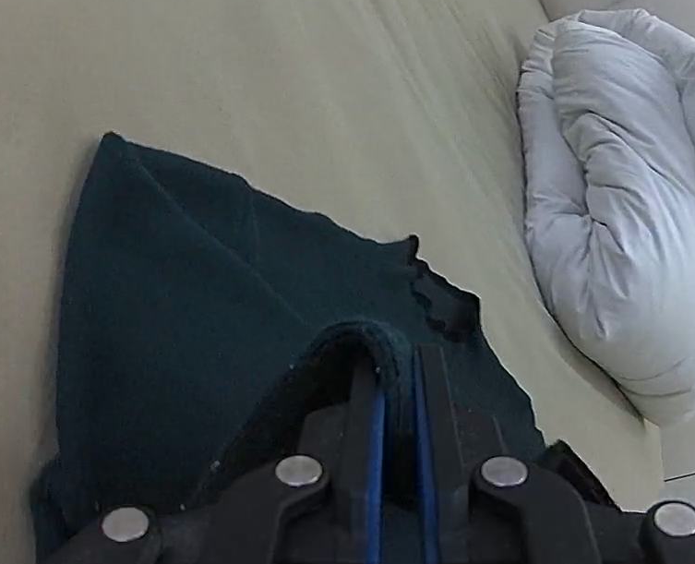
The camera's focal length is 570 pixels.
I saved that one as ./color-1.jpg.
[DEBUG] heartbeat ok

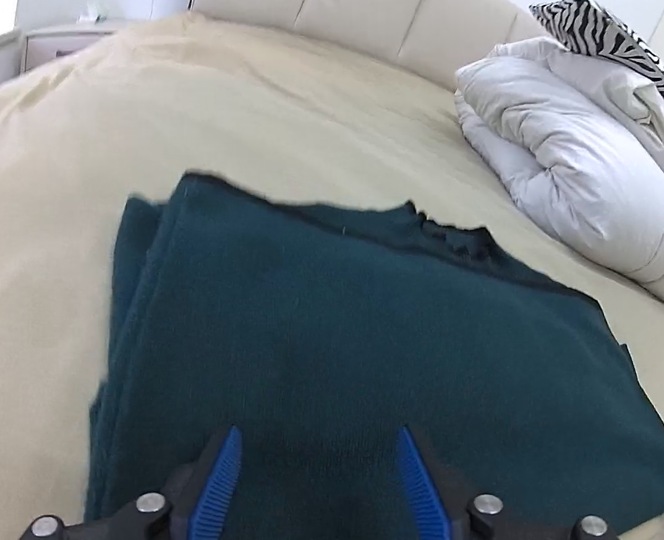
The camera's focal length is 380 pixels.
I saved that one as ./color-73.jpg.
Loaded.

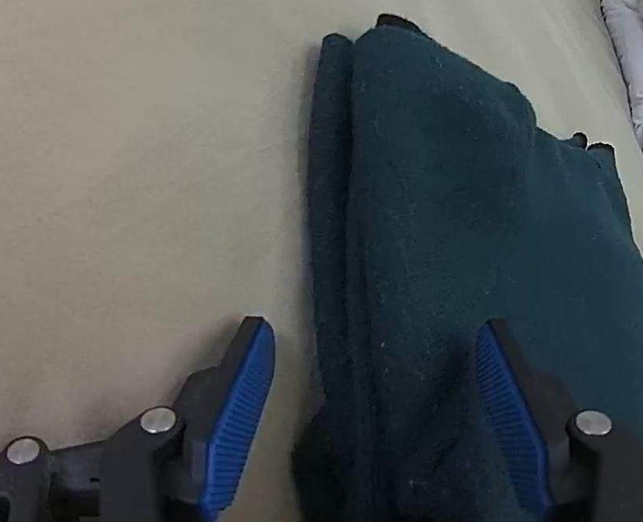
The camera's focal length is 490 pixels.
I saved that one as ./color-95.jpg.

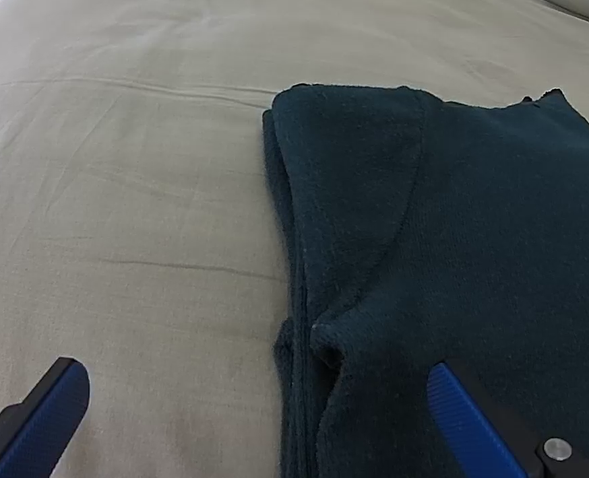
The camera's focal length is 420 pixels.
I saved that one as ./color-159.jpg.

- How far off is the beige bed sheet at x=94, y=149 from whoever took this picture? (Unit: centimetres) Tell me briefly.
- The beige bed sheet at x=94, y=149 sits about 24.4cm away.
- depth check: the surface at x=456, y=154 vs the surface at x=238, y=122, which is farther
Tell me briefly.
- The surface at x=238, y=122 is more distant.
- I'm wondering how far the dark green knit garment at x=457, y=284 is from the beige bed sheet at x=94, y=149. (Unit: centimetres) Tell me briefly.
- About 22.9cm, straight-line.
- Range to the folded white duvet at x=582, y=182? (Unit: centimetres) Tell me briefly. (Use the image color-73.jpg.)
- About 47.1cm from the camera.
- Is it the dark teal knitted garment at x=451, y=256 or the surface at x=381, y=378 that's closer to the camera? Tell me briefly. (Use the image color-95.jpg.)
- Closer: the surface at x=381, y=378
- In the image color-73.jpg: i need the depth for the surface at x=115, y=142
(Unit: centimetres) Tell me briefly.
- About 27.8cm from the camera.
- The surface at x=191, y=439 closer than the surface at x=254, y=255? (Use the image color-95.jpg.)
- Yes
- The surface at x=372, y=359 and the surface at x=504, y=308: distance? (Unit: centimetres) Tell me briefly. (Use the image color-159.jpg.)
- It comes to 7.6cm.
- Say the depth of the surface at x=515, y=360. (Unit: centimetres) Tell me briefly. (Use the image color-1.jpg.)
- Depth: 54.0cm.
